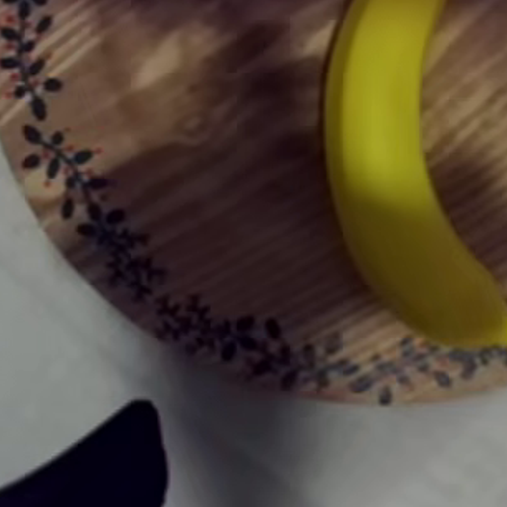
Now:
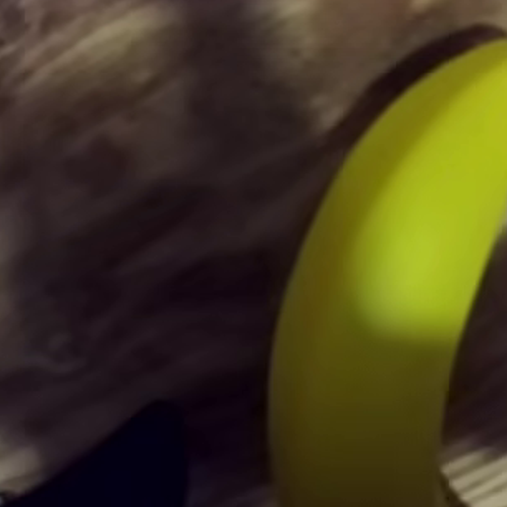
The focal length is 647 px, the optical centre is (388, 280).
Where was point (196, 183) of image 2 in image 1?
[278, 22]
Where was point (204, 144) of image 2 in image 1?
[282, 2]
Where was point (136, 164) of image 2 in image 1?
[245, 14]
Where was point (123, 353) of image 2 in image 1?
[233, 125]
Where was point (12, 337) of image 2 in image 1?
[163, 121]
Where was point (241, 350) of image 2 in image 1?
[305, 119]
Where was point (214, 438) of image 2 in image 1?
[289, 181]
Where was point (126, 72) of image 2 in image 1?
out of view
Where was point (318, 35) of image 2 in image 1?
out of view
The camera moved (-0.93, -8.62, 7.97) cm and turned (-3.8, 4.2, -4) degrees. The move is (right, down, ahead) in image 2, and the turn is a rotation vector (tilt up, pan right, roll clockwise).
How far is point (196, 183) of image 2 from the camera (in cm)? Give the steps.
In image 1: (278, 22)
Lens distortion: too large to triangulate
Estimated depth: about 11.7 cm
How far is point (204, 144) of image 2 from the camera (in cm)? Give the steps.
In image 1: (282, 2)
Lens distortion: too large to triangulate
Estimated depth: about 11.5 cm
